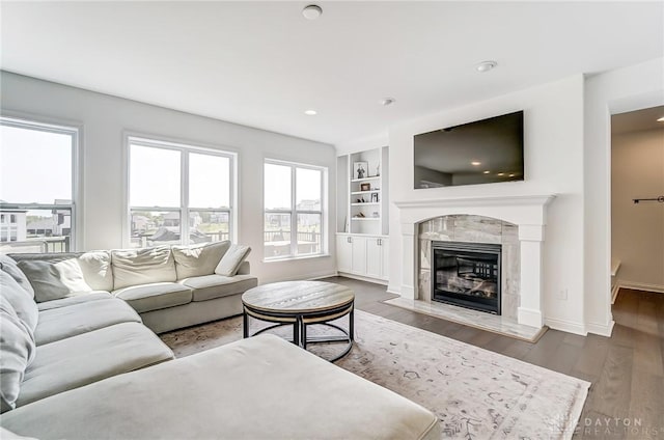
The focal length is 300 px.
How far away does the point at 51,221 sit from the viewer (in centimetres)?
330

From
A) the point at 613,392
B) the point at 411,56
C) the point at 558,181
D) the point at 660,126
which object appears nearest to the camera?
the point at 613,392

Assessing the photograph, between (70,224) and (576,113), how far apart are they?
5582 mm

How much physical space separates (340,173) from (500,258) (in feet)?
11.4

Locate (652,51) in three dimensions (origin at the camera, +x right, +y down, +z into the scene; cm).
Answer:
(279, -147, 260)

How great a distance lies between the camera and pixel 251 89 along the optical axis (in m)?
3.36

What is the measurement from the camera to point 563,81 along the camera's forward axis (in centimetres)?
310

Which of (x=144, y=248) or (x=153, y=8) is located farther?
(x=144, y=248)

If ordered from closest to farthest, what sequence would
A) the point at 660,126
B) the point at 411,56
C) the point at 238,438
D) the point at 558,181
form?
the point at 238,438, the point at 411,56, the point at 558,181, the point at 660,126

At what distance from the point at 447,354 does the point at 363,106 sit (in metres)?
2.97

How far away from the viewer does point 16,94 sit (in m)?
2.99

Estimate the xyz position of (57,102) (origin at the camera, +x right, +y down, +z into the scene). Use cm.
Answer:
(-296, -127, 323)

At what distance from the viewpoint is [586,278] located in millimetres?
3125

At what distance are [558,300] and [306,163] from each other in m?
4.20

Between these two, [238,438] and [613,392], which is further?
[613,392]

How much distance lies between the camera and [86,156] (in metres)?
3.41

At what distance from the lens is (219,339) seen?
292cm

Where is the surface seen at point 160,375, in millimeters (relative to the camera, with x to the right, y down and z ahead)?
(-704, 636, 1226)

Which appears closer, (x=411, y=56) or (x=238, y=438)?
(x=238, y=438)

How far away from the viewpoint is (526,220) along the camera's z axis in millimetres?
3266

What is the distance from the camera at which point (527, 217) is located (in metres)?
3.26

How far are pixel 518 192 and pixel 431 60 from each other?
6.01 feet

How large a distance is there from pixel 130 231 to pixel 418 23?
390cm
